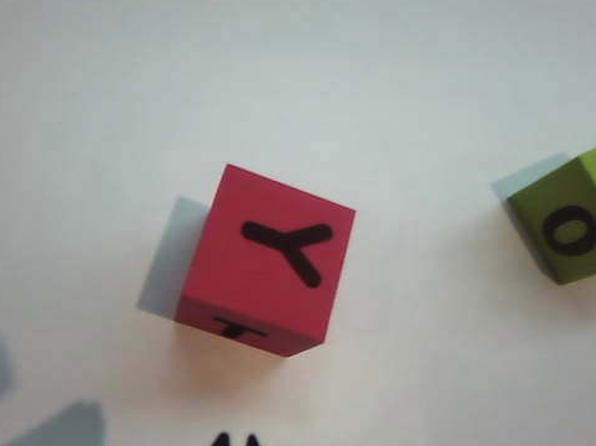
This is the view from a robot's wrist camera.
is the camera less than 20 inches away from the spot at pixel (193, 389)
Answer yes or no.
yes
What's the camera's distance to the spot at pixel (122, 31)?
10.4 inches
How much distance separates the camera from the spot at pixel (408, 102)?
11.5 inches
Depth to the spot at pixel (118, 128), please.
9.8 inches
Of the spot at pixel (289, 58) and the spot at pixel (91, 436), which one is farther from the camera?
the spot at pixel (289, 58)
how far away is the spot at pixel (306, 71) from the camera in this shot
11.2 inches
